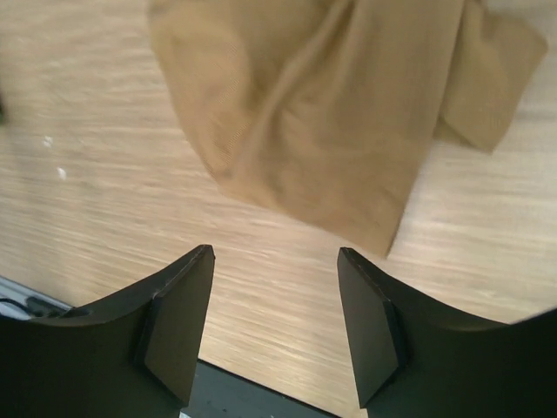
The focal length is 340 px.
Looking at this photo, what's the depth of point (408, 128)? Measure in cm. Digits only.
22

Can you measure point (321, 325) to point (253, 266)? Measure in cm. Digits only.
8

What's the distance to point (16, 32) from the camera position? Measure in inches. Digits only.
15

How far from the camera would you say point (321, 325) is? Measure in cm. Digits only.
31

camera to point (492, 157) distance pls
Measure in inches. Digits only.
8

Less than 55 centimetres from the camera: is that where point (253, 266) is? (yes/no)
yes

